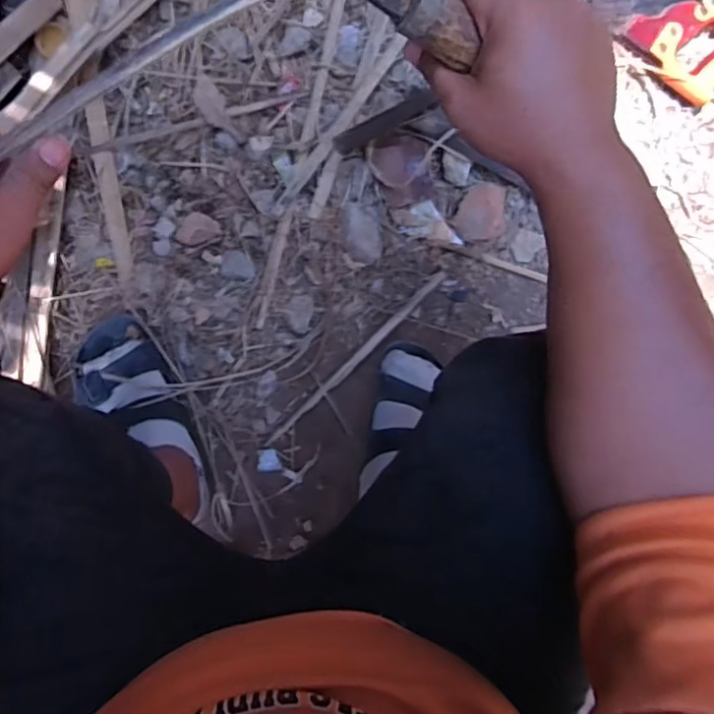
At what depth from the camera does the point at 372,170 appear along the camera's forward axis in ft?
2.469

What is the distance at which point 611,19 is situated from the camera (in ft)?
2.571

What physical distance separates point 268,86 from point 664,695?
737 mm

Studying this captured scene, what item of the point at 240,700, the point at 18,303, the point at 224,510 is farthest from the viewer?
the point at 224,510

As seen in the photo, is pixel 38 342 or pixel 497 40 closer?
pixel 497 40

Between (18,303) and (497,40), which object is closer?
(497,40)

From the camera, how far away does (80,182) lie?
73.4 cm

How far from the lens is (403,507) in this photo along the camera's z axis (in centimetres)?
43.4

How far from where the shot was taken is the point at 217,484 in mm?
792

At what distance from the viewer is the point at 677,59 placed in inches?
30.90

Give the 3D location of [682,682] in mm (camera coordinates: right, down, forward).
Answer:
(142, 142, 265)

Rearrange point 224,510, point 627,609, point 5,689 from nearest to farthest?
point 627,609 < point 5,689 < point 224,510

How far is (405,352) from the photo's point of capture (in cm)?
79.4

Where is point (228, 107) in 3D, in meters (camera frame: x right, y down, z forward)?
(-0.158, -0.308, 0.749)

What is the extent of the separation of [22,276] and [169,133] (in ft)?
0.812

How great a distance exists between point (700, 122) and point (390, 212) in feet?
1.474

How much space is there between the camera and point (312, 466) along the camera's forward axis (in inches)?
31.94

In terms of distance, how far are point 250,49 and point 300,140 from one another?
13.0 centimetres

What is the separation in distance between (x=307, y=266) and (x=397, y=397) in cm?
20.0

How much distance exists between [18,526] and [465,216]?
60.3cm

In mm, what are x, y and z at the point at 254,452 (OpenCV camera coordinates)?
(-134, 125, 792)

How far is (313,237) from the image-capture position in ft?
2.496

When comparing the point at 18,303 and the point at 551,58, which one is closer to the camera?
the point at 551,58
